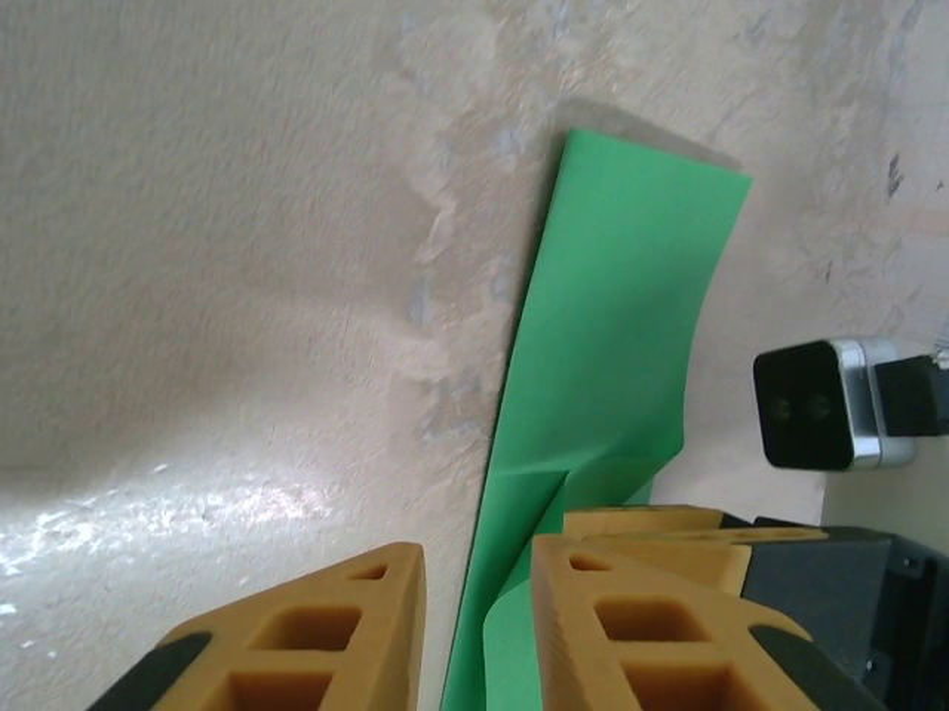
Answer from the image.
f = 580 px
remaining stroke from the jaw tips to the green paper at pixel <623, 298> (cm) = 9.5
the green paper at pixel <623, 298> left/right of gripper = right
